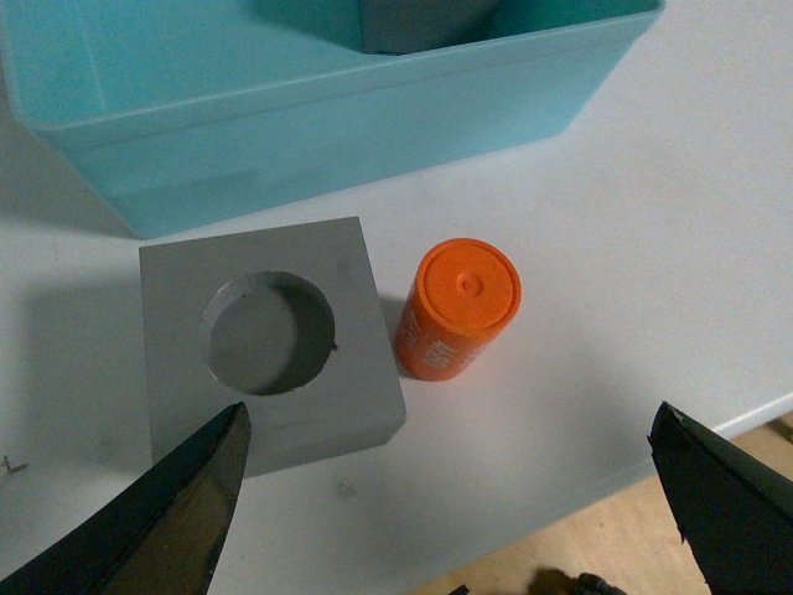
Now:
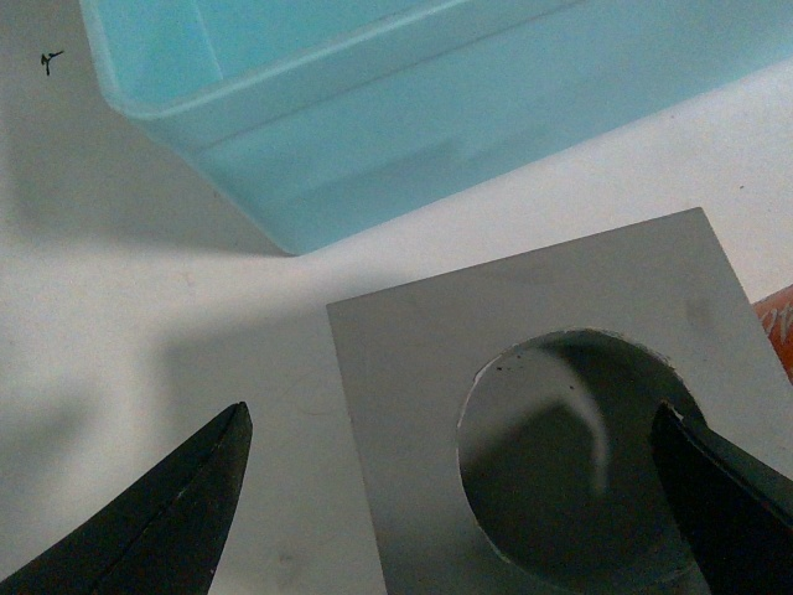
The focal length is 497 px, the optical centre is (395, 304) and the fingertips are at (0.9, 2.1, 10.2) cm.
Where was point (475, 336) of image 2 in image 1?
[221, 269]
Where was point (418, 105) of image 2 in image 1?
[221, 146]
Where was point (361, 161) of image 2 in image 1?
[187, 175]
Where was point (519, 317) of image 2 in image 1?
[248, 262]
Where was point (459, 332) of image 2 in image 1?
[214, 267]
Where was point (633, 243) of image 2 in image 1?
[319, 230]
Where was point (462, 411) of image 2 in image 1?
[208, 306]
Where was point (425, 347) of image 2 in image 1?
[193, 273]
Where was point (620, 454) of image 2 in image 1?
[298, 343]
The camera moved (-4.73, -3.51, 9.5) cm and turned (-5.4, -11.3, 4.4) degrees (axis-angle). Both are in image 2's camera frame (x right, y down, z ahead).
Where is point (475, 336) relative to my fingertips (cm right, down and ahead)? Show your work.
In image 1: (221, 269)
Lens distortion: small
With the camera's turn undone = (221, 269) rotated by (5.4, 11.3, -4.4) degrees = (320, 234)
Shift in x = 320 - 475 = -155 px
Pixels from centre = 320 - 395 = -75 px
Depth = (focal length * move right - pixels from centre * move ahead) / shift = (497 * (-4.73) - (-75) * 9.5) / (-155) = (-2350.81 - (-712.5)) / (-155) = -1638.31 / (-155) = 10.6 cm
Right of the camera = (x - centre x) * depth / focal length = (475 - 395) * 10.6 / 497 = 1.7 cm
Down from the camera = (y - centre y) * depth / focal length = (336 - 304) * 10.6 / 497 = 0.7 cm
From the fingertips = (right, down, depth) - fingertips = (1.7, 0.7, 10.6) - (0.9, 2.1, 10.2) = (0.8, -1.4, 0.4) cm
Between the fingers? maybe
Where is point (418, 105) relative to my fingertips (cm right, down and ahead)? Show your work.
In image 1: (221, 146)
Lens distortion: small
With the camera's turn undone = (221, 146) rotated by (5.4, 11.3, -4.4) degrees = (308, 112)
Shift in x = 308 - 418 = -110 px
Pixels from centre = 308 - 395 = -87 px
Depth = (focal length * move right - pixels from centre * move ahead) / shift = (497 * (-4.73) - (-87) * 9.5) / (-110) = (-2350.81 - (-826.5)) / (-110) = -1524.31 / (-110) = 13.9 cm
Right of the camera = (x - centre x) * depth / focal length = (418 - 395) * 13.9 / 497 = 0.6 cm
Down from the camera = (y - centre y) * depth / focal length = (105 - 304) * 13.9 / 497 = -5.6 cm
From the fingertips = (right, down, depth) - fingertips = (0.6, -5.6, 13.9) - (0.9, 2.1, 10.2) = (-0.3, -7.7, 3.7) cm
Between the fingers? no
